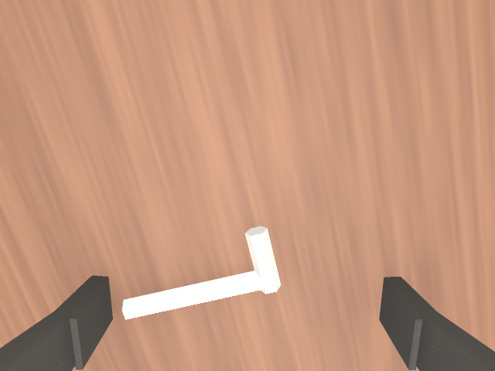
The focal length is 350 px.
How far across, left or right, is the hex key from the jaws? Reply in plain English. About 1.0 centimetres left, I think.
Is the hex key higher or lower than the gripper's aim point in the wrist camera, and by what distance? Reply in plain English. Move 0.6 centimetres up.
